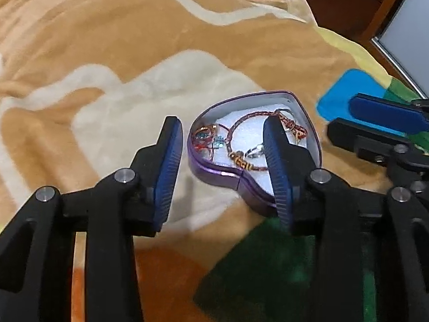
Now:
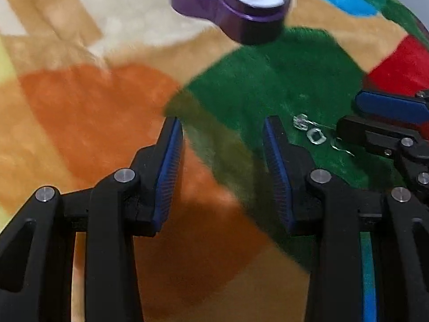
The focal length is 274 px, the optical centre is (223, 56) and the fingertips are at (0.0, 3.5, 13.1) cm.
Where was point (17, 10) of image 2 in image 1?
[24, 174]
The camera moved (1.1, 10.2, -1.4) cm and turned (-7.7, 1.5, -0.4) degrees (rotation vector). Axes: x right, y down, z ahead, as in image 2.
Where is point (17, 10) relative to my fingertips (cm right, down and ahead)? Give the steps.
Same point in image 1: (24, 174)
Lens distortion: too large to triangulate
Depth by eye ≈ 17.4 cm
Right of the camera ≈ -16.7 cm
Down from the camera ≈ -3.7 cm
Offset = (right, down, depth) − fingertips = (-16.7, -3.7, 17.4) − (0.0, 3.5, 13.1) = (-16.7, -7.2, 4.3) cm
Would closing now pinch that exact spot? no
